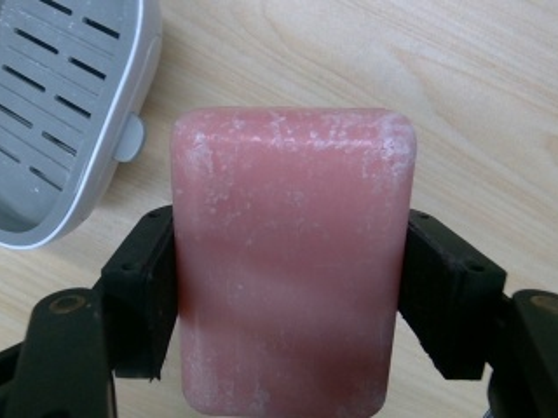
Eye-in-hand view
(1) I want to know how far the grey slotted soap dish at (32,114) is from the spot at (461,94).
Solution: 19.6 cm
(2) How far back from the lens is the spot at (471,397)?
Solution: 22.2 cm
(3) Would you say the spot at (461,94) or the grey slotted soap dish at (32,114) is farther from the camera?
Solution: the spot at (461,94)
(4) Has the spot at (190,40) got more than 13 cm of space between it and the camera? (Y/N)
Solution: Y
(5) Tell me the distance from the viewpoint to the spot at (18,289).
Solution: 20.5 cm
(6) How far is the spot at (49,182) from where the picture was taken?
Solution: 15.6 cm
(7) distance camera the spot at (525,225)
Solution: 20.2 cm
